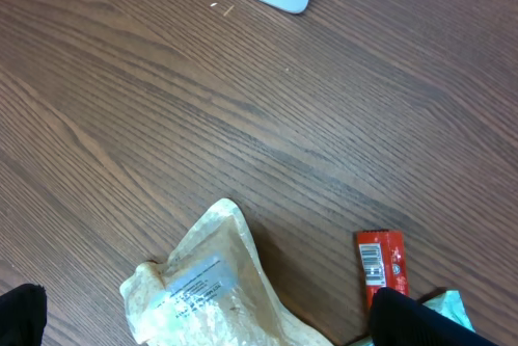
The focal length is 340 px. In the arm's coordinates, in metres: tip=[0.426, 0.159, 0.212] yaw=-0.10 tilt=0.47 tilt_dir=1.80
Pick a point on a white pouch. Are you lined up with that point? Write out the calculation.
White pouch: at (207, 314)
Going straight down, the gripper lands at: (249, 221)
Error right in the picture ≈ -0.032 m
Error up in the picture ≈ -0.074 m
Picture right, in the arm's axes = (cos(yaw), sin(yaw)) = (cos(-0.10), sin(-0.10)) = (0.995, -0.100)
Picture up, in the arm's axes = (-sin(yaw), cos(yaw)) = (0.100, 0.995)
Move = error right × picture right + error up × picture up = -0.032 × (0.995, -0.100) + (-0.074) × (0.100, 0.995) = (-0.039, -0.070) m
Goal = tip + move = (0.426, 0.159) + (-0.039, -0.070) = (0.387, 0.089) m
Distance to move = √((-0.039)² + (-0.070)²) = 0.080 m
Lined up (within 0.02 m)? 0.080 ≥ 0.02, so no
